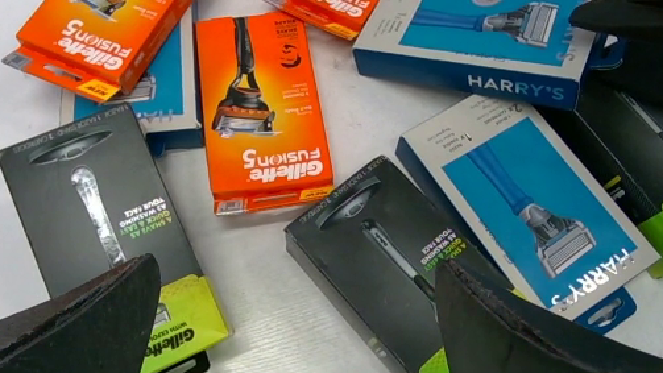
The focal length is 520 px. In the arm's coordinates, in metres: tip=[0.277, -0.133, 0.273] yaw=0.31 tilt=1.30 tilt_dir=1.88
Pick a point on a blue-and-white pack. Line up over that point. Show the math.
Blue-and-white pack: at (493, 34)
Going straight down, the gripper lands at: (301, 367)
Gap right in the picture: about 0.148 m
Gap up in the picture: about 0.253 m
Picture right, in the arm's axes = (cos(yaw), sin(yaw)) = (cos(0.31), sin(0.31)) = (0.952, 0.305)
Picture up, in the arm's axes = (-sin(yaw), cos(yaw)) = (-0.305, 0.952)
Move = gap right * picture right + gap up * picture up = 0.148 * (0.952, 0.305) + 0.253 * (-0.305, 0.952) = (0.064, 0.286) m
Target = tip + move = (0.277, -0.133) + (0.064, 0.286) = (0.341, 0.153) m
Length of the move = sqrt(0.064^2 + 0.286^2) = 0.293 m
Lined up before the move (within 0.02 m)? 0.293 >= 0.02, so no
